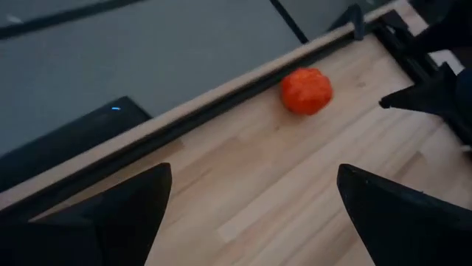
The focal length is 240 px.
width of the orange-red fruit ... 74 mm
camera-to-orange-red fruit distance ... 356 mm
